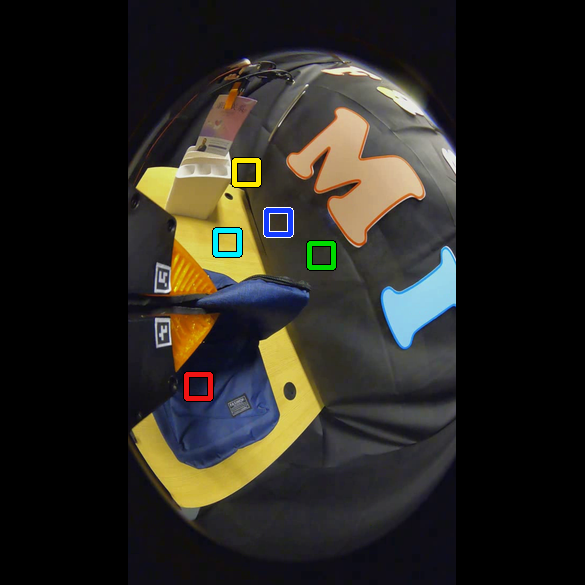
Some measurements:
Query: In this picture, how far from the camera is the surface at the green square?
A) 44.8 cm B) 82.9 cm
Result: A
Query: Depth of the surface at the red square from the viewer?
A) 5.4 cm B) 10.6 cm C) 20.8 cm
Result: C
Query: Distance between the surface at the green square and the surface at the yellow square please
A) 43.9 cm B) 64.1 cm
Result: B
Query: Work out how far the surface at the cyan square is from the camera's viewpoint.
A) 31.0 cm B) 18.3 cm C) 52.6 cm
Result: C
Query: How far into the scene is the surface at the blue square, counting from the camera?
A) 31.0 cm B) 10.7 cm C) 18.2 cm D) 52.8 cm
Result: D
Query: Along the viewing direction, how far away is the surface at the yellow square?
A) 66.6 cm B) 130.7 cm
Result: A
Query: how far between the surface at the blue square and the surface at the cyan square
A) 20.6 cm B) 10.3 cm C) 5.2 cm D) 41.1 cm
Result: A
